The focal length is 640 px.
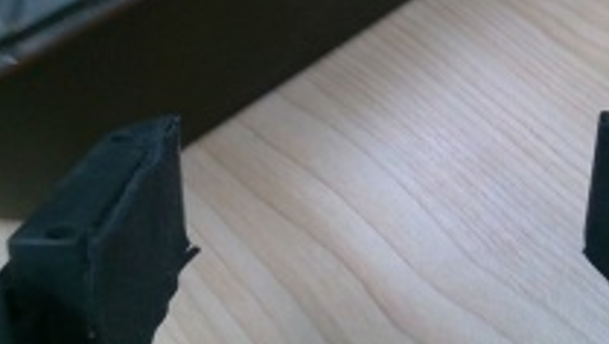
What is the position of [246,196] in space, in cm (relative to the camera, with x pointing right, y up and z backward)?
(-1.6, -0.7, -18.5)

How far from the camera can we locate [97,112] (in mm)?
158

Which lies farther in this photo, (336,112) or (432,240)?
(336,112)

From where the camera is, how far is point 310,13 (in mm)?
183

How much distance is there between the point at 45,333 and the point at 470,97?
154mm

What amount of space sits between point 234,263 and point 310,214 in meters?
0.025

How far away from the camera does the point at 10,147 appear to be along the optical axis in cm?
15.3

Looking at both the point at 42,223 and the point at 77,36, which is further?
the point at 77,36

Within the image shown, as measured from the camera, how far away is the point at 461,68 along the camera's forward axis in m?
0.201

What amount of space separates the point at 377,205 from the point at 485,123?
0.043 m

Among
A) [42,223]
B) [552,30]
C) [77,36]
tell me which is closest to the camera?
[42,223]

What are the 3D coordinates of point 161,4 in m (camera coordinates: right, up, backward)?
(-0.033, 0.039, -0.145)

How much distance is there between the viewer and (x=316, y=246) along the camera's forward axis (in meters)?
0.177

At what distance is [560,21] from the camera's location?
0.681ft

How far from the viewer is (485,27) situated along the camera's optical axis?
0.684ft

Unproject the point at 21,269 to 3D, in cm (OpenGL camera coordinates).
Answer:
(-2.9, -1.0, -6.8)

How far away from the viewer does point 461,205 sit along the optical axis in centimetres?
17.9

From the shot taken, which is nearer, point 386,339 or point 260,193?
point 386,339

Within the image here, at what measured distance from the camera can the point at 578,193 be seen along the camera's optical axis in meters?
0.178

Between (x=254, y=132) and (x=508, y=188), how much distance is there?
0.252 ft

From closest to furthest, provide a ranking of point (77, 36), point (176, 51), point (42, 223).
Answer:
1. point (42, 223)
2. point (77, 36)
3. point (176, 51)

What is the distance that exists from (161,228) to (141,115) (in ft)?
0.282

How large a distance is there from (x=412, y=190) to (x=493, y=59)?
0.056 metres
